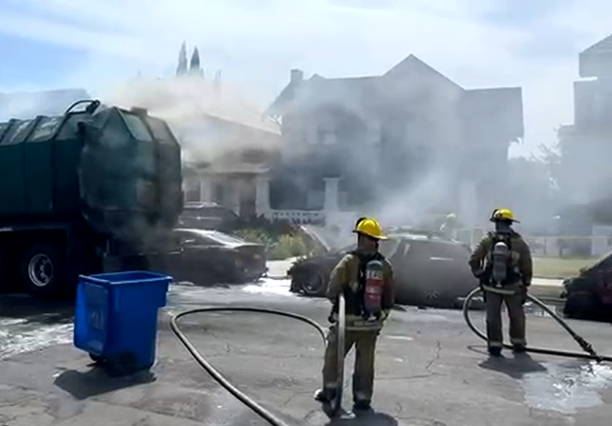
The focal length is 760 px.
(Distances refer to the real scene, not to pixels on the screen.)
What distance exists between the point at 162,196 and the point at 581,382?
8823mm

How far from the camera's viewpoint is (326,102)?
33.8 meters

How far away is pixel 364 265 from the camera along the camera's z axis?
609 centimetres

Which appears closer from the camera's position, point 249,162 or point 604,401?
point 604,401

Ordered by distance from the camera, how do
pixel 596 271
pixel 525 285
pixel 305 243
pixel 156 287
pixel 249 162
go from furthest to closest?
pixel 249 162 > pixel 305 243 > pixel 596 271 > pixel 525 285 > pixel 156 287

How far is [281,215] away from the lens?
31.8m

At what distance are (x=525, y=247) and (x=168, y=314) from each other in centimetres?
528

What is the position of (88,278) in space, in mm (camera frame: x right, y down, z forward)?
(-2090, 633, 7297)

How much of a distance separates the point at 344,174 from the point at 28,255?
66.4ft

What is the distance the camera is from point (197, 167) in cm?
2217

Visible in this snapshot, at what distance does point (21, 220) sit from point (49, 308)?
2377mm

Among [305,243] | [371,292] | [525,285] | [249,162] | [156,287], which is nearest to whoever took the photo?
[371,292]

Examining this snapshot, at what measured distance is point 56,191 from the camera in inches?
510

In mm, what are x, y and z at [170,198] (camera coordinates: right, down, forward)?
(-2555, -269, 14328)

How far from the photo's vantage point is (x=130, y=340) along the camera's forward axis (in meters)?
7.20

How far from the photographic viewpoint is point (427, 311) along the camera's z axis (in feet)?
41.1

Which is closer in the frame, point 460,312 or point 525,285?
point 525,285

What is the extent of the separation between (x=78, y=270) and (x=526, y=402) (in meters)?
8.51

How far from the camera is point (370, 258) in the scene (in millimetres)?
6105

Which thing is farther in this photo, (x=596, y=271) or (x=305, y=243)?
(x=305, y=243)

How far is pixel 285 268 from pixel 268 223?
31.3 feet

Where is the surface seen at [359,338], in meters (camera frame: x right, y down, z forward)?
(0.43, 1.01, 6.13)

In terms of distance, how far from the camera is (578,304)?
39.4 ft
